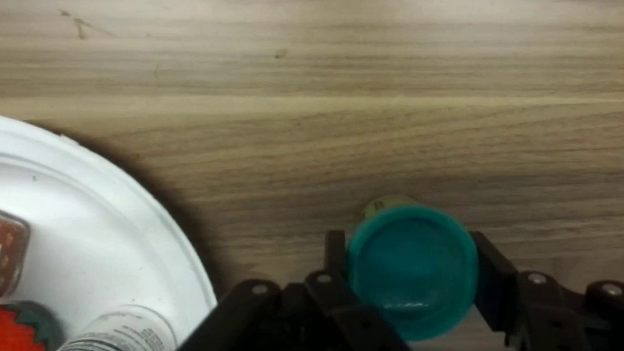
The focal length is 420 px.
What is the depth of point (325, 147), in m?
0.20
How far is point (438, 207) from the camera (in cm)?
20.4
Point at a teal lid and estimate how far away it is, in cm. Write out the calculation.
Location: (411, 248)
Opposite edges: (366, 221), (466, 313)
Size in the image = sqrt((466 - 366)**2 + (313 - 221)**2) = 136 px
True size ~ 5.0 cm
Distance from the camera = focal length * true size / size in the image = 420 * 5.0 / 136 = 15.4 cm
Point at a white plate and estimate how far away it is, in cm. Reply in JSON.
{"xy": [113, 257], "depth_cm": 21.1}
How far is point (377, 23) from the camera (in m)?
0.18
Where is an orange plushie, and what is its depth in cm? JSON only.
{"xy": [6, 329], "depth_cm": 19.1}
